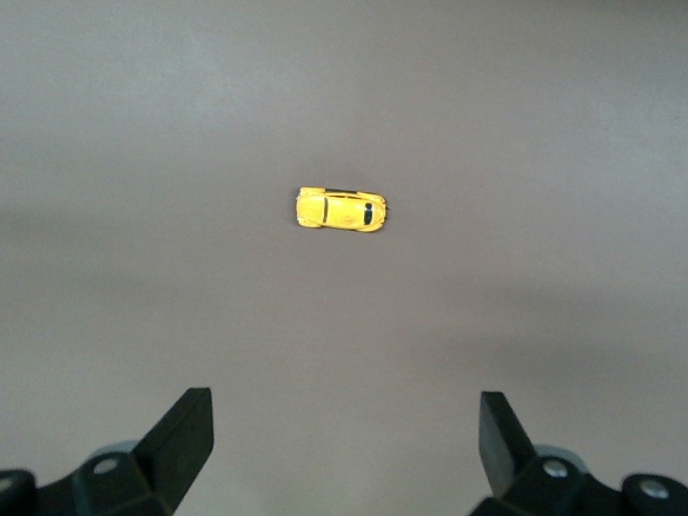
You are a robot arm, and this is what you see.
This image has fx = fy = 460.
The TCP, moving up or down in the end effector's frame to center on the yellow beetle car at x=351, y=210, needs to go 4.6 centimeters up.
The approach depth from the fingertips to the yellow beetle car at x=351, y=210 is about 37.0 centimeters.
